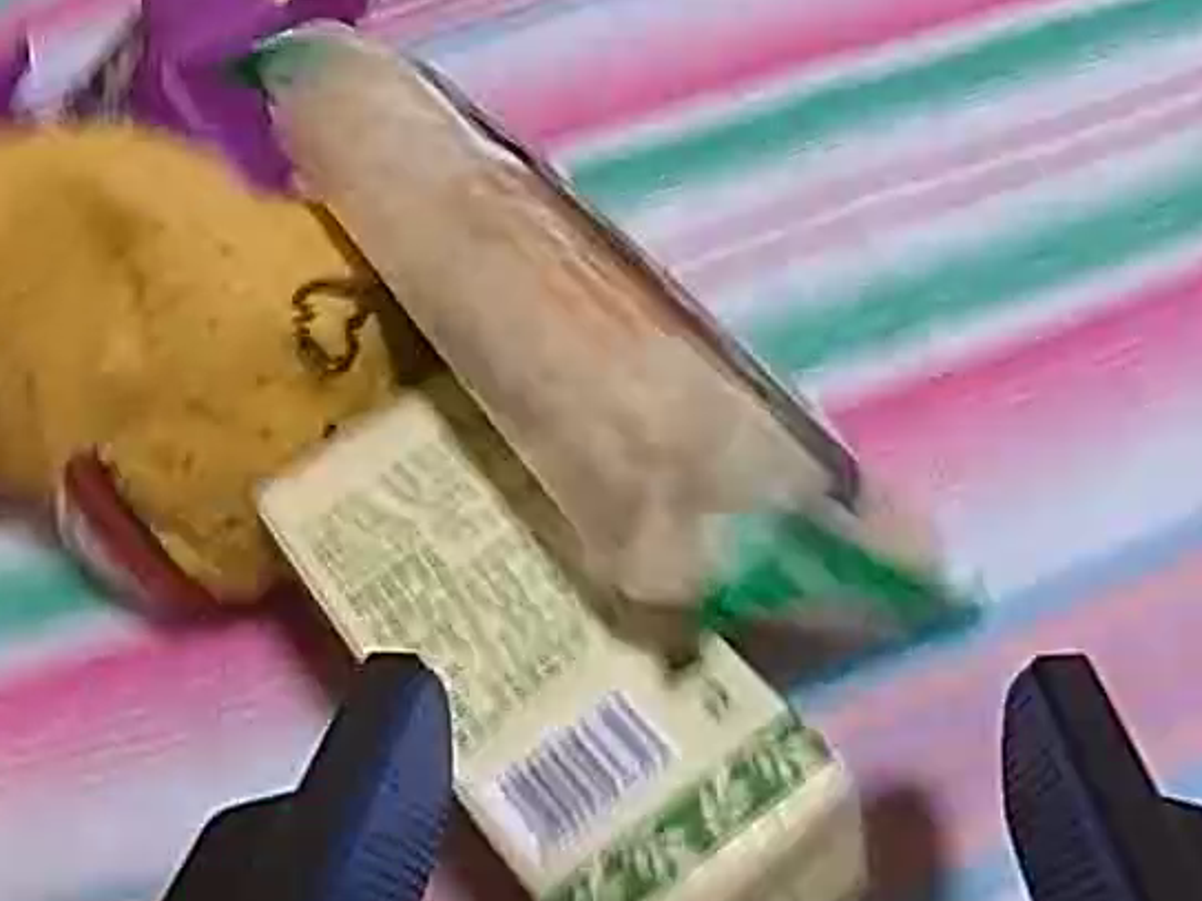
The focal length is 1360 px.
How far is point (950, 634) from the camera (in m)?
0.160
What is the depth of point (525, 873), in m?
0.115
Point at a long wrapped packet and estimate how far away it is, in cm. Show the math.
Location: (567, 326)
Edge pixels: (492, 427), (671, 279)
Apparent size = √((671 - 492)² + (427 - 279)²) = 232 px
True size ≈ 2.5 cm
Depth = focal length · true size / apparent size = 1360 · 2.5 / 232 = 14.7 cm
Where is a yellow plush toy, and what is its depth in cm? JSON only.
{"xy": [114, 304], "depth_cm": 14.8}
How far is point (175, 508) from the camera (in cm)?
15.1
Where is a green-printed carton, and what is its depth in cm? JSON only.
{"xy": [578, 707], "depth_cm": 12.6}
